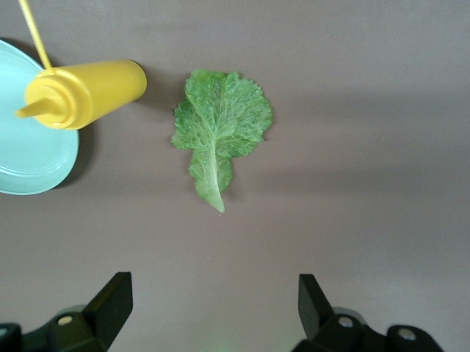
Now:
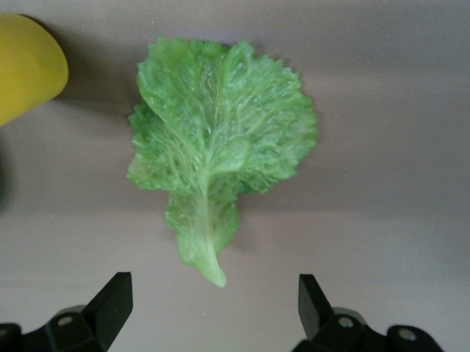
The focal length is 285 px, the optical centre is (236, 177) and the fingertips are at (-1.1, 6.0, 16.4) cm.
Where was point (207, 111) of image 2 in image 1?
[216, 105]
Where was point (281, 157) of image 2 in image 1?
[254, 129]
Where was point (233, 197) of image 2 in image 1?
[229, 155]
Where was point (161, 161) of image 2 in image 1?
[189, 135]
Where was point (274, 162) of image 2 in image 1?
[250, 131]
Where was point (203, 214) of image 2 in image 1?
[213, 161]
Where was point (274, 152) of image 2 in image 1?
[250, 126]
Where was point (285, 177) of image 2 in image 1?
[256, 141]
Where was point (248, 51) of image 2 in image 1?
[236, 75]
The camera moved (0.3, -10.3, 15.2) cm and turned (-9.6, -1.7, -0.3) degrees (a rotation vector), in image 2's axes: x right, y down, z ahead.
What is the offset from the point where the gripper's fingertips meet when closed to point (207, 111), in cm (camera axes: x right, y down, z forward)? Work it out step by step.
In image 1: (216, 105)
Lens distortion: small
With the camera's turn undone = (216, 105) rotated by (9.6, 1.7, 0.3) degrees = (224, 52)
Shift in y = 52 - 111 = -59 px
Pixels from centre = 52 - 177 = -125 px
Depth = (focal length × move down - pixels from centre × move ahead) / shift = (285 × (-10.3) - (-125) × 15.2) / (-59) = (-2935.5 - (-1900)) / (-59) = -1035.5 / (-59) = 17.6 cm
Right of the camera = (x - centre x) × depth / focal length = (207 - 236) × 17.6 / 285 = -1.8 cm
Down from the camera = (y - centre y) × depth / focal length = (111 - 177) × 17.6 / 285 = -4.1 cm
Offset = (right, down, depth) - fingertips = (-1.8, -4.1, 17.6) - (-1.1, 6.0, 16.4) = (-0.7, -10.1, 1.2) cm
Is that point where the fingertips would close? no
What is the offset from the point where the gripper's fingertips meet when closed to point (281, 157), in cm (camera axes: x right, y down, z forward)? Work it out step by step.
In image 1: (254, 129)
Lens distortion: small
With the camera's turn undone = (254, 129) rotated by (9.6, 1.7, 0.3) degrees = (264, 78)
Shift in y = 78 - 157 = -79 px
Pixels from centre = 78 - 177 = -99 px
Depth = (focal length × move down - pixels from centre × move ahead) / shift = (285 × (-10.3) - (-99) × 15.2) / (-79) = (-2935.5 - (-1504.8)) / (-79) = -1430.7 / (-79) = 18.1 cm
Right of the camera = (x - centre x) × depth / focal length = (281 - 236) × 18.1 / 285 = 2.9 cm
Down from the camera = (y - centre y) × depth / focal length = (157 - 177) × 18.1 / 285 = -1.3 cm
Offset = (right, down, depth) - fingertips = (2.9, -1.3, 18.1) - (-1.1, 6.0, 16.4) = (4.0, -7.3, 1.7) cm
Is that point where the fingertips would close? no
